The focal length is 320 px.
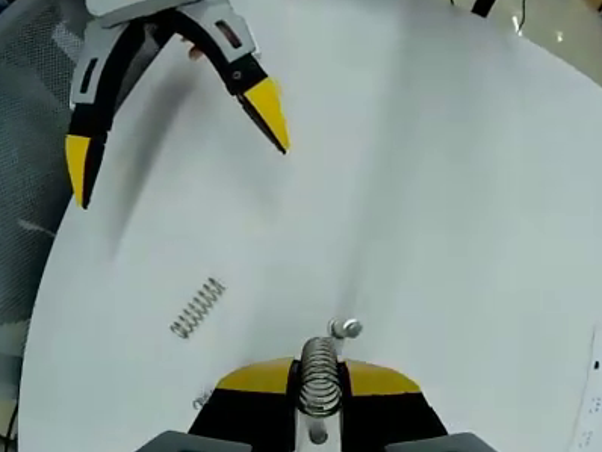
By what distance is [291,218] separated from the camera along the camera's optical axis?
0.836 ft

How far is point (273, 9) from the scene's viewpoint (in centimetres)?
34.3

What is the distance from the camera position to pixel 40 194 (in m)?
0.256

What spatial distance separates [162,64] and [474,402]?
46.1 cm

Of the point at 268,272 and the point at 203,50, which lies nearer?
the point at 203,50

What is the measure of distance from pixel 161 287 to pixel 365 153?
0.207 metres

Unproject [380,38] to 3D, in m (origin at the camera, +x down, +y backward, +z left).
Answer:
(-0.226, -0.329, -0.094)

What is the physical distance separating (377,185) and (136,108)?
10.03 inches

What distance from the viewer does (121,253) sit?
241mm

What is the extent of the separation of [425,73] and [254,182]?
230 millimetres

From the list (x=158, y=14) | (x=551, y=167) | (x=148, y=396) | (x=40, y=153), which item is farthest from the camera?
(x=551, y=167)

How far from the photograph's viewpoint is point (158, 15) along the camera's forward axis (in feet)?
0.563

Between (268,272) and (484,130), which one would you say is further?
(484,130)

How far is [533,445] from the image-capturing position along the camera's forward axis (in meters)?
0.191

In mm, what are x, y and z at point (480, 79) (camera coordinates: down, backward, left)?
(-180, -318, -218)

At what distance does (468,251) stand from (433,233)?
3.7 centimetres

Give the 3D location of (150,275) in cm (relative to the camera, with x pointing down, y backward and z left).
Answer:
(4.0, -23.6, 12.1)

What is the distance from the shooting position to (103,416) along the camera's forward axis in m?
0.196

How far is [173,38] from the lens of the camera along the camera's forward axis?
324 mm

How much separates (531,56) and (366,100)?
327 millimetres

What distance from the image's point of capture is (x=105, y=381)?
0.206 metres

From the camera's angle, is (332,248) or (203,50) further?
(332,248)

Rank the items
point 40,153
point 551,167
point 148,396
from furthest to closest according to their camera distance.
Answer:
point 551,167, point 40,153, point 148,396
